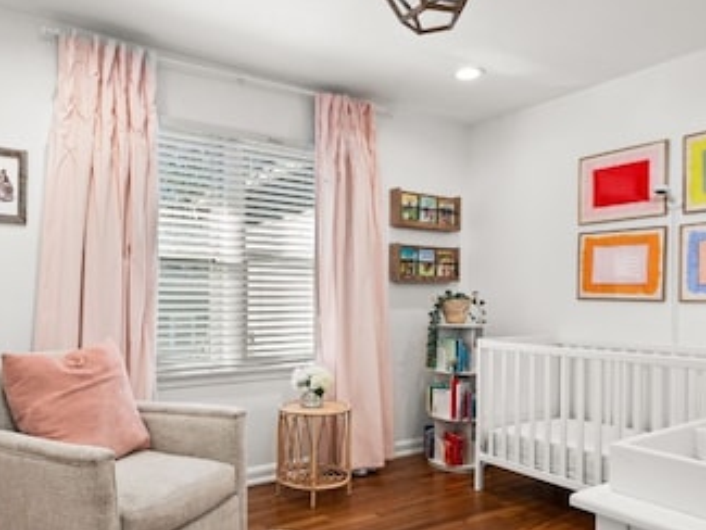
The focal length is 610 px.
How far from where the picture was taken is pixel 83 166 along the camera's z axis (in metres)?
2.83

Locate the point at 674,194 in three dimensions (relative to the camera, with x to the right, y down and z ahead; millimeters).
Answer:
(1696, -364, 3373)

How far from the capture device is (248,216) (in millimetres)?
3520

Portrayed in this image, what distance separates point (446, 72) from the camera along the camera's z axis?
3.56 m

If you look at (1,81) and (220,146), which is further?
(220,146)

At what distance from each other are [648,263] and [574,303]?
50 cm

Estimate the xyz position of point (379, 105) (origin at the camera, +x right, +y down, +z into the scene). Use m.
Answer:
(0.16, -1.03, 4.08)

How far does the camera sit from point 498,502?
3.19m

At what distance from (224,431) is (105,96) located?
169 cm

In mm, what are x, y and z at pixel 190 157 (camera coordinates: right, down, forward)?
(-887, -573, 3311)

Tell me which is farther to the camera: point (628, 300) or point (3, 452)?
point (628, 300)

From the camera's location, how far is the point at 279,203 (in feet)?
12.0

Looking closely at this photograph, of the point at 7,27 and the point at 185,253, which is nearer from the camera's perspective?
the point at 7,27

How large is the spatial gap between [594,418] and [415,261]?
5.25 feet

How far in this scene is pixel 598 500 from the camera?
94 cm

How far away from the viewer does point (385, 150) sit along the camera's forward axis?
4.09m

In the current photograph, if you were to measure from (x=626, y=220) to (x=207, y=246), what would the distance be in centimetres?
236

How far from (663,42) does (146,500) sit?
3.16m

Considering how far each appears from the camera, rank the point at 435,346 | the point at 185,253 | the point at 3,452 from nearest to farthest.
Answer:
the point at 3,452
the point at 185,253
the point at 435,346

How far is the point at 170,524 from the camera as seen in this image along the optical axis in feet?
6.36

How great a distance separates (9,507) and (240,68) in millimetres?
2462

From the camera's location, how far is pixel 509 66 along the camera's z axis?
3482 millimetres

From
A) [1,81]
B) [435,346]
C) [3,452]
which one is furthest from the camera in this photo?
[435,346]
